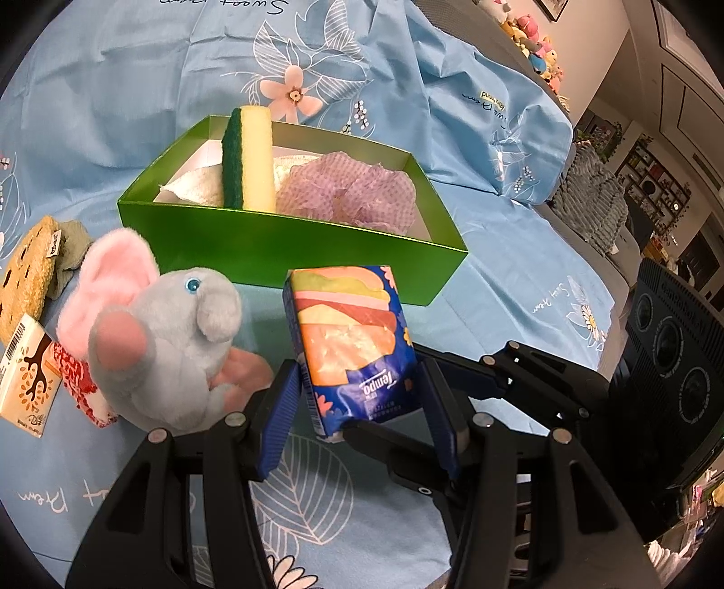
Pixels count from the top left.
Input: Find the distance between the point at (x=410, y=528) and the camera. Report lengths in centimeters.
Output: approximately 12.7 centimeters
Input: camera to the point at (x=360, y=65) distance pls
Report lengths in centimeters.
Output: approximately 27.7 centimeters
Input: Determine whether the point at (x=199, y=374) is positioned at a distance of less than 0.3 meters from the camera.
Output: yes
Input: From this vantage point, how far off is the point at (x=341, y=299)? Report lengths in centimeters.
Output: approximately 11.8 centimeters
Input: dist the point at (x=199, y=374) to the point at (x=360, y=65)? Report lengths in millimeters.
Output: approximately 391 millimeters
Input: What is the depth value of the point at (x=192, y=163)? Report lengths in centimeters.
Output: approximately 24.4 centimeters
